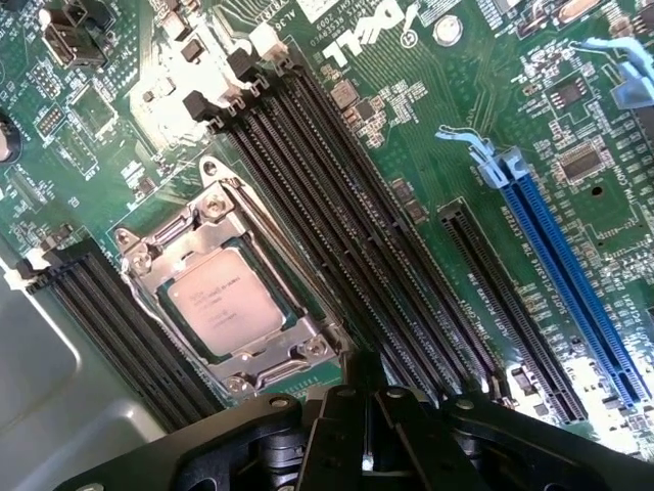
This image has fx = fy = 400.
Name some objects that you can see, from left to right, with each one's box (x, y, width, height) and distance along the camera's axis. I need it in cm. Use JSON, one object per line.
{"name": "green motherboard", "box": [0, 0, 654, 459], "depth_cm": 16.0}
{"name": "silver CPU processor", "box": [114, 158, 231, 241], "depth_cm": 15.9}

